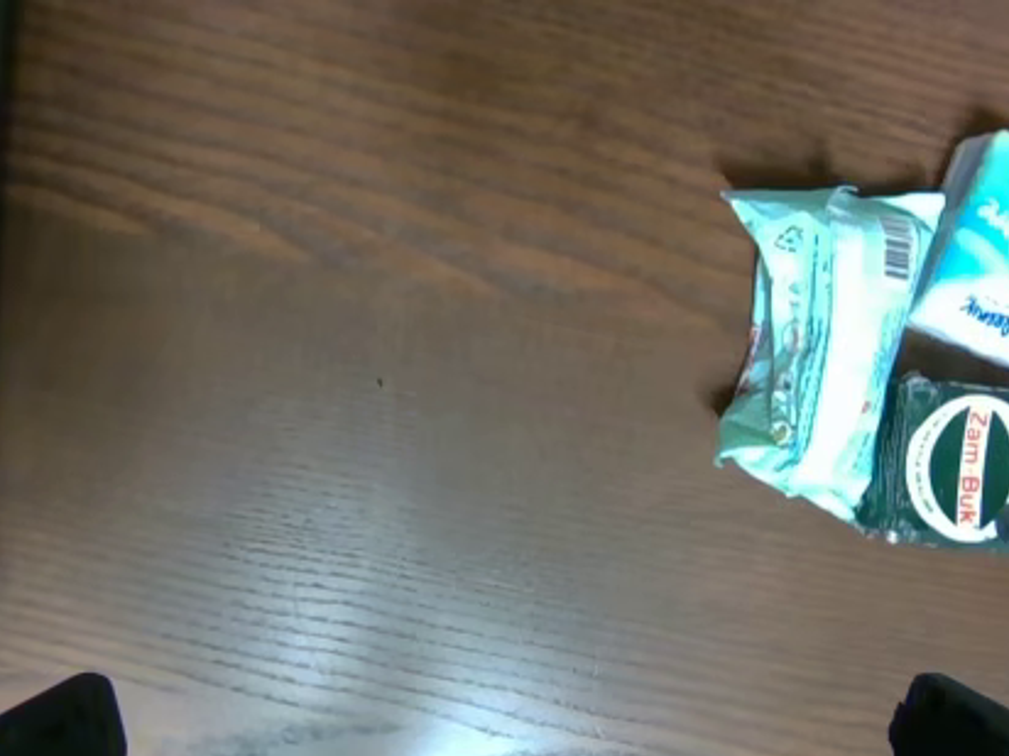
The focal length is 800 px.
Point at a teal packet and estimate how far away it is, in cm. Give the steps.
Location: (841, 243)
Edges: (817, 503), (834, 188)
Size in the image = sqrt((834 - 817)^2 + (503 - 188)^2) = 315 px
Actual size: about 11.7 cm
Distance = focal length * actual size / size in the image = 800 * 11.7 / 315 = 29.7 cm
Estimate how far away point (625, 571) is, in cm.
32.9
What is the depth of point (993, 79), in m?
0.308
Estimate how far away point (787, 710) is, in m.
0.342
